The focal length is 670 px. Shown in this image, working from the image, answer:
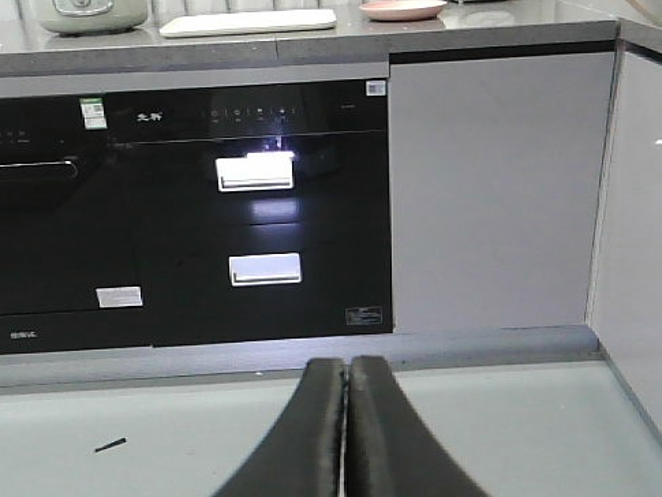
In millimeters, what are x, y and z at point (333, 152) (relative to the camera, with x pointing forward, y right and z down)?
(1417, 6, -203)

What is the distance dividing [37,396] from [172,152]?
2.371 ft

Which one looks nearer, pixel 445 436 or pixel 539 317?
pixel 445 436

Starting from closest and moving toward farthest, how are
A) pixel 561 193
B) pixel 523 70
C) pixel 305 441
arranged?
pixel 305 441, pixel 523 70, pixel 561 193

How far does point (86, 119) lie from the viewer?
140.4cm

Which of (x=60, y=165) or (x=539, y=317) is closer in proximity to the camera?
(x=60, y=165)

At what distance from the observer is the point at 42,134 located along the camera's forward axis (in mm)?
1417

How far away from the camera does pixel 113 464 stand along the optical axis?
56.69 inches

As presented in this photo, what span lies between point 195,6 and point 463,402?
4.252 ft

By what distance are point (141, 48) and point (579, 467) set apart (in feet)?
3.95

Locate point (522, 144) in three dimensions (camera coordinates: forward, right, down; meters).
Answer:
(1.426, 0.406, -0.222)

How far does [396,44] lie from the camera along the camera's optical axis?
1.33 m

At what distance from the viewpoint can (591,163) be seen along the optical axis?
1452mm

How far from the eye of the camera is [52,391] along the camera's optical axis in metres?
1.70

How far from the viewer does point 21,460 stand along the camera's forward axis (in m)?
1.47

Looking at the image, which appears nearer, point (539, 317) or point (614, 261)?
point (614, 261)

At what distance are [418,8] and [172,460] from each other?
1.13m

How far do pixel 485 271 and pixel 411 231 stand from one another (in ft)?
0.67

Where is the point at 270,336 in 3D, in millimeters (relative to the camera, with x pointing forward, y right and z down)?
(1641, -145, 213)

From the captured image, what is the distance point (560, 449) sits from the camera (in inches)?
55.53

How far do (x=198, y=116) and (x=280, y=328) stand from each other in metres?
0.54

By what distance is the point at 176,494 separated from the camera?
4.423ft

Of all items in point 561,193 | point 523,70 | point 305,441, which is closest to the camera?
point 305,441
